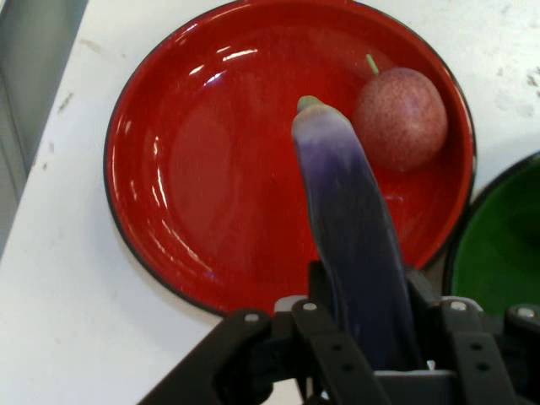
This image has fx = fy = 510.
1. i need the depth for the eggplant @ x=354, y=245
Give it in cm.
Somewhere near 17.0 centimeters.
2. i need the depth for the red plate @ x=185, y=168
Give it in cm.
Somewhere near 36.7 centimeters.
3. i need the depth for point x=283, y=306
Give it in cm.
Somewhere near 15.2 centimeters.
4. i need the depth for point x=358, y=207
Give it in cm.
Somewhere near 17.7 centimeters.
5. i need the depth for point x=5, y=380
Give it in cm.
Somewhere near 33.3 centimeters.
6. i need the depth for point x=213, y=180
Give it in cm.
Somewhere near 36.3 centimeters.
